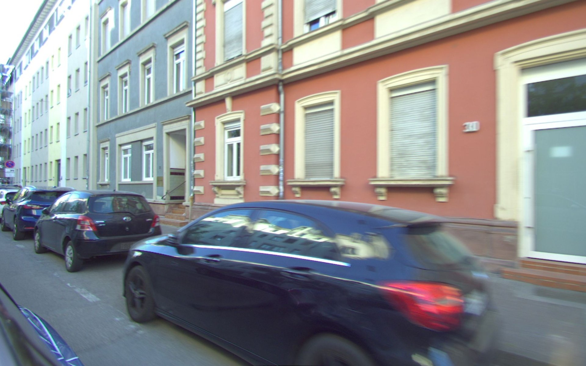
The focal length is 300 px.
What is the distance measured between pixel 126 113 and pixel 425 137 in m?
13.7

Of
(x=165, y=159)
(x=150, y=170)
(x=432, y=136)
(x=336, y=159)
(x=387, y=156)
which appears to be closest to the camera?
(x=432, y=136)

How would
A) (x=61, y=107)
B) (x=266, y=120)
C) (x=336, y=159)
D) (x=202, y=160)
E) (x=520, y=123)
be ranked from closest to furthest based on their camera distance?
(x=520, y=123) → (x=336, y=159) → (x=266, y=120) → (x=202, y=160) → (x=61, y=107)

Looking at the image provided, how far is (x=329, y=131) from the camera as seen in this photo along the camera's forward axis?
7.28 metres

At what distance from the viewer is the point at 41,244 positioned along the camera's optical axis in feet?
23.1

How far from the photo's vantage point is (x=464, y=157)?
5.30 m

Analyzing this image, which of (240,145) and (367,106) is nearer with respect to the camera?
(367,106)

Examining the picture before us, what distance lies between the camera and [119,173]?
15.4 metres

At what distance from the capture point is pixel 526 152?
16.1 ft

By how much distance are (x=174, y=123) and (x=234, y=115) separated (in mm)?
3679

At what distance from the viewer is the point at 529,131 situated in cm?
490

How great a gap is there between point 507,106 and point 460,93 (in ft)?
2.45

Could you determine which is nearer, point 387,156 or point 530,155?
point 530,155

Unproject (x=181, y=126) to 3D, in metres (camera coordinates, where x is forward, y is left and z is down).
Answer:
(11.27, 3.97, -1.99)

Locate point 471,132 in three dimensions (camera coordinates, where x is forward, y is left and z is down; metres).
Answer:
(5.23, -3.14, -0.82)

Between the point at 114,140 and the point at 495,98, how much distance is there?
16.4 meters

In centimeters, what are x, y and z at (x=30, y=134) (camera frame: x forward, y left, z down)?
(2887, 2443, -440)

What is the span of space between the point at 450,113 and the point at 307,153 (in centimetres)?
334

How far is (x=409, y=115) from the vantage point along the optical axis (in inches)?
239

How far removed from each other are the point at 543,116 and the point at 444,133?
4.58 feet

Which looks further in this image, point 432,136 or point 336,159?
point 336,159

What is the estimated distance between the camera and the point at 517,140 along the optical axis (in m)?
4.83

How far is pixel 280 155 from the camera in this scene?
311 inches
